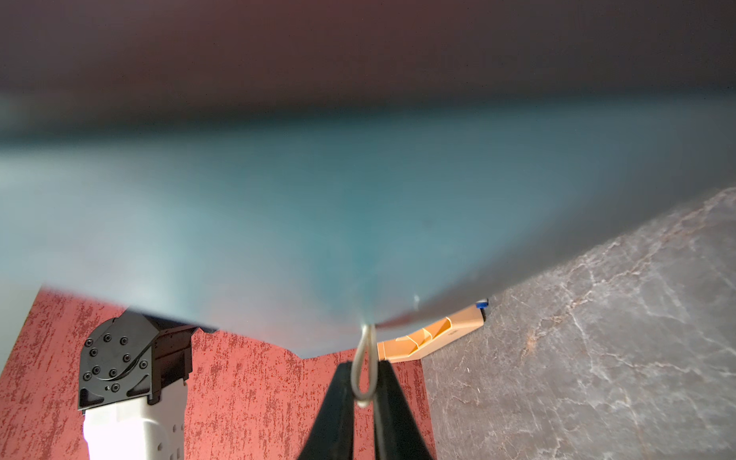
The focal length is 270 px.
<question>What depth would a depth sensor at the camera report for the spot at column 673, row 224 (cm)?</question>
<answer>Roughly 15.2 centimeters.</answer>
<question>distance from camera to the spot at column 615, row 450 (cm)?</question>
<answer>Roughly 19.2 centimeters.</answer>
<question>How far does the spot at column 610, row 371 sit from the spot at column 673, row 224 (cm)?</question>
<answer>Roughly 10.3 centimeters.</answer>
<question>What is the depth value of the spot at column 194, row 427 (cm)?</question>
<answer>Roughly 57.0 centimeters.</answer>
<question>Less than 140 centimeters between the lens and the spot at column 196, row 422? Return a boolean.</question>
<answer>True</answer>
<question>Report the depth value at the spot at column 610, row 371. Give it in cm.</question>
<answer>Roughly 19.2 centimeters.</answer>
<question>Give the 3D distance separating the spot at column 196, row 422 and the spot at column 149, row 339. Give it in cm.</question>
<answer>Roughly 50.0 centimeters.</answer>
